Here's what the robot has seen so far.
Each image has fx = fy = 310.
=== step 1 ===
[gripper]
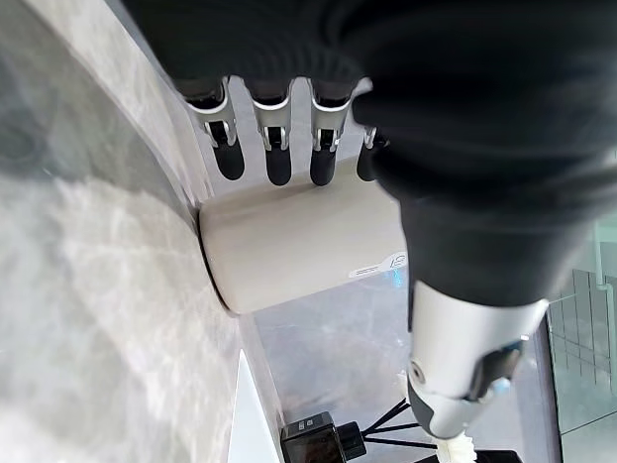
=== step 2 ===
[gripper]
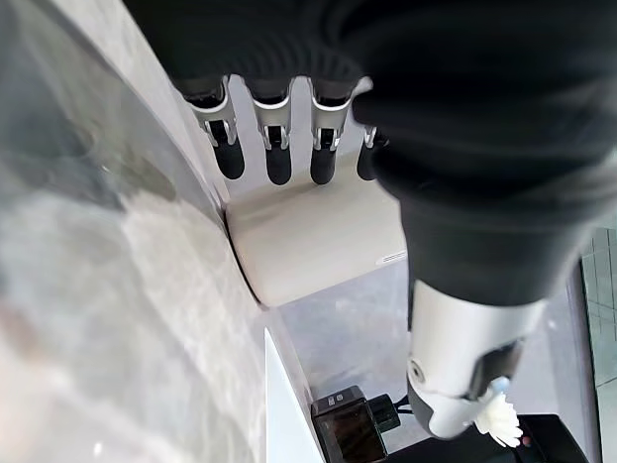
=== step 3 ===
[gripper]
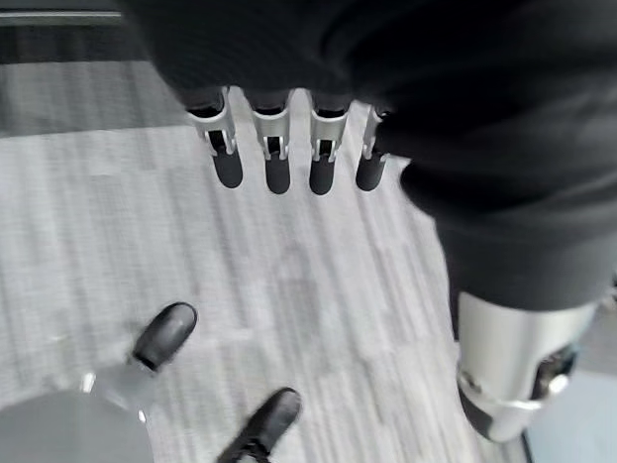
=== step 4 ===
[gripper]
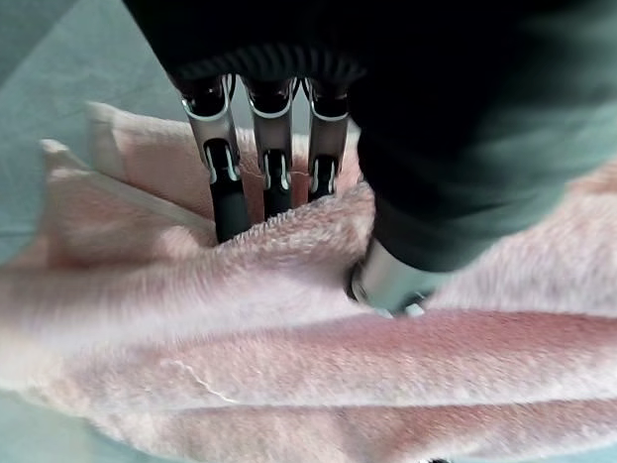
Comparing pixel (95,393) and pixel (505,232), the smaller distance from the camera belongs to pixel (505,232).
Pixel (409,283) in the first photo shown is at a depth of nine centimetres.
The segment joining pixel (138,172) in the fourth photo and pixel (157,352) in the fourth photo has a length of ten centimetres.
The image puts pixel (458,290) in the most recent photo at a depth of eleven centimetres.
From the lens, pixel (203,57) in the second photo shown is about eight centimetres away.
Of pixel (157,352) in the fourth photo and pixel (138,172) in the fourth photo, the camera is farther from pixel (138,172) in the fourth photo.
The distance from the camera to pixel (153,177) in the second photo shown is nine centimetres.
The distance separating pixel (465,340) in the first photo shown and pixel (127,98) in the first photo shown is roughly twelve centimetres.
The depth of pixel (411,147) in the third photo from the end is six centimetres.
